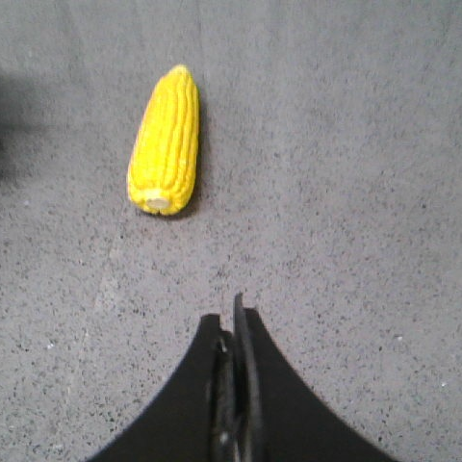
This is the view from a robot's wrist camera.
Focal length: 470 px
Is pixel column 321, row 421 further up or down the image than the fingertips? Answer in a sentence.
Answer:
Pixel column 321, row 421 is further down in the image.
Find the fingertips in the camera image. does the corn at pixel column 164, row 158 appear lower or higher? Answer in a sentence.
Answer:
The corn at pixel column 164, row 158 is higher in the camera image.
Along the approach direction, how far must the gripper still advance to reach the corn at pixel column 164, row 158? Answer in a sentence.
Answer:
The corn at pixel column 164, row 158 lies ahead of the gripper tips, along the gripper axis, by 0.245 meters.
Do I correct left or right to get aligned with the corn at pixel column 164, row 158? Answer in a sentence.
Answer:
Horizontally, the corn at pixel column 164, row 158 is offset from the gripper to the left.
